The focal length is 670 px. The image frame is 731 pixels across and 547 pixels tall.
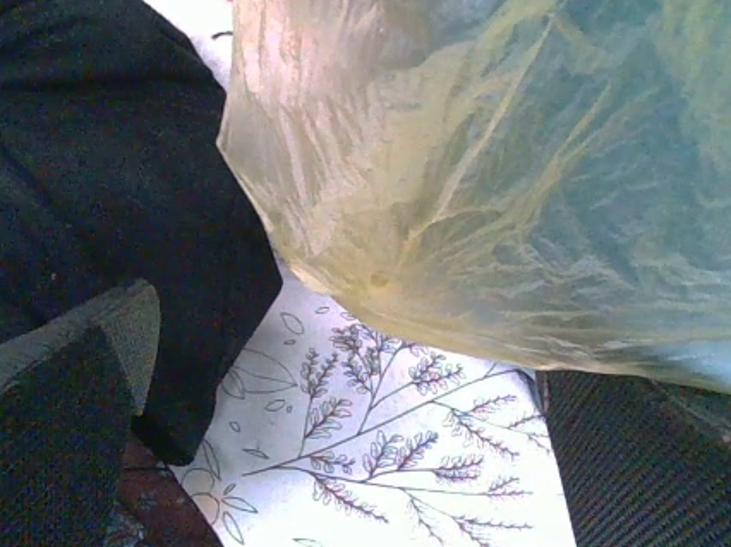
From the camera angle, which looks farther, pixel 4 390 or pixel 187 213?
pixel 187 213

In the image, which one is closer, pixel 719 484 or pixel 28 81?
pixel 719 484

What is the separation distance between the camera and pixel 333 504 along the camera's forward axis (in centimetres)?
19.6

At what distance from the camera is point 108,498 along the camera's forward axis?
127mm

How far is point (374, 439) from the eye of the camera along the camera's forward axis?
8.06 inches

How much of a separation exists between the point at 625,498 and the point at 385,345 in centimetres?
11.9

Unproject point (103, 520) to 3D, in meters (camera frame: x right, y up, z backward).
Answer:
(-0.049, -0.046, -0.125)

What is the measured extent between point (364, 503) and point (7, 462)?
126 mm

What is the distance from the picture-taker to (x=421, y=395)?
0.694ft

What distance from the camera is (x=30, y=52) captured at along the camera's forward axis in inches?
6.67

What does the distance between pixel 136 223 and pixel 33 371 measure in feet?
0.258

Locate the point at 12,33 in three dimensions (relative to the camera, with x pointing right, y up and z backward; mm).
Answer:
(-92, 63, -167)

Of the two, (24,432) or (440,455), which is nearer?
(24,432)

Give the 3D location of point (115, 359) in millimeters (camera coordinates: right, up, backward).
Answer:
(-48, -16, -127)

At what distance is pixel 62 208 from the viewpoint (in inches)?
6.27

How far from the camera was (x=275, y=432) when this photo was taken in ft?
0.662

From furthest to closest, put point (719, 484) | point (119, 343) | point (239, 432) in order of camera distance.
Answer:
1. point (239, 432)
2. point (119, 343)
3. point (719, 484)

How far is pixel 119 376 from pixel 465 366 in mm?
118

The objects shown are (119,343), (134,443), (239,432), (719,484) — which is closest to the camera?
(719,484)

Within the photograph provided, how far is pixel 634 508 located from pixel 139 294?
101 millimetres

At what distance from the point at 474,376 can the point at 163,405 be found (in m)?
0.098

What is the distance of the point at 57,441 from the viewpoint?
0.103m

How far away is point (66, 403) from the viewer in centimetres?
10.5
